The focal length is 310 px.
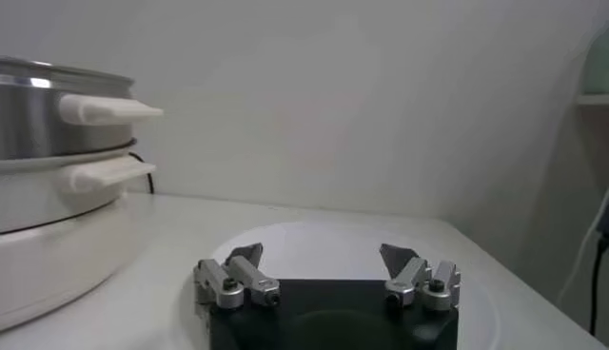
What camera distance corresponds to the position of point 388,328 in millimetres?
129

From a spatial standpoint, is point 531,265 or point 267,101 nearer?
point 267,101

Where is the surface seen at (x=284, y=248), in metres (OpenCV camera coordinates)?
(-0.034, 0.105, 0.454)

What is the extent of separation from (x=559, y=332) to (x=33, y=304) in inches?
20.45

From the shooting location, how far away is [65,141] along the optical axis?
0.261 m

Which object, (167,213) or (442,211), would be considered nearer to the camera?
(167,213)

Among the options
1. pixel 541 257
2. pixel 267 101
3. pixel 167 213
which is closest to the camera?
pixel 167 213

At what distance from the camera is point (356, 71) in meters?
0.605

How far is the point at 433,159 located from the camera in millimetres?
641

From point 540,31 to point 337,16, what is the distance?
38.8 cm

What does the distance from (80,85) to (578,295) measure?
93.0 cm

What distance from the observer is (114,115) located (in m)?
0.263

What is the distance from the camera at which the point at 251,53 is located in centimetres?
60.3

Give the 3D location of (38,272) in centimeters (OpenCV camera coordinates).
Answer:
(-23.3, 8.3, 26.7)

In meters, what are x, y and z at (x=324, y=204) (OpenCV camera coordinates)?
(0.036, 0.059, 0.662)

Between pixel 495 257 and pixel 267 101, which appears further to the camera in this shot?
pixel 495 257

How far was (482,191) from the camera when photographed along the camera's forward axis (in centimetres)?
65.5

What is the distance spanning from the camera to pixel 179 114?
626 millimetres

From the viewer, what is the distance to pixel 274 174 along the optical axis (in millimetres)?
649

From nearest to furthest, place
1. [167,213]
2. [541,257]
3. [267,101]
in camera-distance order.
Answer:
[167,213], [267,101], [541,257]

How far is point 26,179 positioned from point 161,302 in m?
0.166

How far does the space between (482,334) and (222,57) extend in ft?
1.951

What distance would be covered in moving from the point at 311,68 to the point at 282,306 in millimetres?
535
